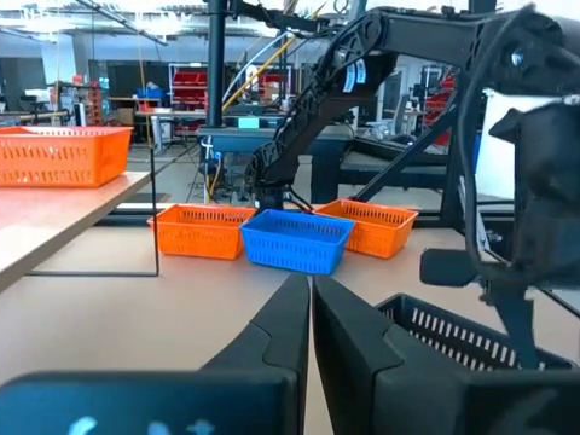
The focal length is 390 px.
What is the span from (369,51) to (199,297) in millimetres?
352

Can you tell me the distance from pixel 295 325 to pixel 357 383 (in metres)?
0.015

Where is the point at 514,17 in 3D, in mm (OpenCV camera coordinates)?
(161, -144, 287)

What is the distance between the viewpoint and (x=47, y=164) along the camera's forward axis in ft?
1.600

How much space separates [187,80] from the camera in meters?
3.498

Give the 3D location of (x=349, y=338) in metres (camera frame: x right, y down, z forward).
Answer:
(0.010, 0.021, 0.069)

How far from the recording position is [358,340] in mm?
68

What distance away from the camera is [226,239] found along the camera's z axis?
1.926ft

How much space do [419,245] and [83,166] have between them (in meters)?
0.534

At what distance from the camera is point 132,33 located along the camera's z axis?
338.7cm

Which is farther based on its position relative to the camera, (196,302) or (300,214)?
(300,214)

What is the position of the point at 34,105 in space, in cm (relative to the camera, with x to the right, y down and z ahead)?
(-222.4, -97.2, 329.9)

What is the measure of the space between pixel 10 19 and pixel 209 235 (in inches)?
152.98

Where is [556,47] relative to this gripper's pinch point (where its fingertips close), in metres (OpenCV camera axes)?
(0.172, -0.134, 0.157)

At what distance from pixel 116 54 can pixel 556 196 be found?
387.0 centimetres

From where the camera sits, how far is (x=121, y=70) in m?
3.464

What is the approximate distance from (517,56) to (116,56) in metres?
3.808

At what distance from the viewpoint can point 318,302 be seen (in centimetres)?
8.9

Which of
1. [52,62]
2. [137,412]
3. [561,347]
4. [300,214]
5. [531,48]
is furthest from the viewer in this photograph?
[52,62]

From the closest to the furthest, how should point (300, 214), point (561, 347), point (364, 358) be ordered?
point (364, 358)
point (561, 347)
point (300, 214)

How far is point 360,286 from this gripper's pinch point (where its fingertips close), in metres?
0.438

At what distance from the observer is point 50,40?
333.0cm

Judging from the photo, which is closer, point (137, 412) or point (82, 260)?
point (137, 412)

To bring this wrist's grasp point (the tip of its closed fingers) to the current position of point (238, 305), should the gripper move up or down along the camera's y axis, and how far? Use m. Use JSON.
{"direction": "down", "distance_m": 0.085}

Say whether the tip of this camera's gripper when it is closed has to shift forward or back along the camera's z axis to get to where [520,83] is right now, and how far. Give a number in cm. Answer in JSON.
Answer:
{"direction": "forward", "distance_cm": 17.9}

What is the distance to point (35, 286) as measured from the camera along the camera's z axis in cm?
48.2

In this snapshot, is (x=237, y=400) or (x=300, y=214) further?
(x=300, y=214)
